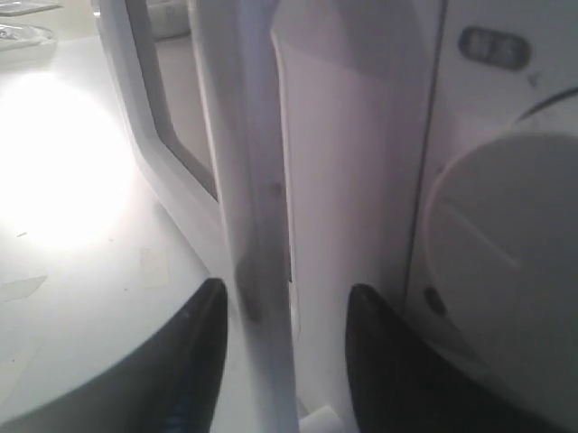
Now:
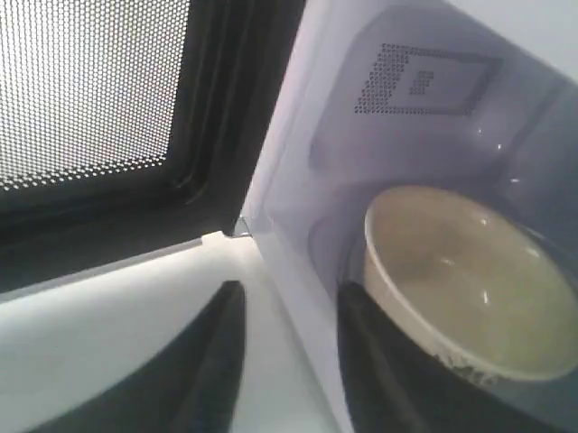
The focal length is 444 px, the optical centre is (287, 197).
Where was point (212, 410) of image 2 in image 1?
on the gripper
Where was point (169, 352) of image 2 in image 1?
on the gripper
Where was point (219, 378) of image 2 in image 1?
on the gripper
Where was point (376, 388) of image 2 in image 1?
on the gripper
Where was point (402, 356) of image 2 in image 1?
on the gripper
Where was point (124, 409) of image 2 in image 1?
on the gripper
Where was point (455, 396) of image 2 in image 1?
on the gripper
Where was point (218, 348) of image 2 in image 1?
on the gripper
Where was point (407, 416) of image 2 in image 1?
on the gripper
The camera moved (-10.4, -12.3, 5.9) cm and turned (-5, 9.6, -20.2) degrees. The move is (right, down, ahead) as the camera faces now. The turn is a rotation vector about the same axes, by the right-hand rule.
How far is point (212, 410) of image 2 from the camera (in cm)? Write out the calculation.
Same point in image 1: it moves with the camera, so can't triangulate
Depth ~ 7.2 cm
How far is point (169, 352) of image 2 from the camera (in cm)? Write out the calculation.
Same point in image 1: it moves with the camera, so can't triangulate
Depth ~ 8.1 cm
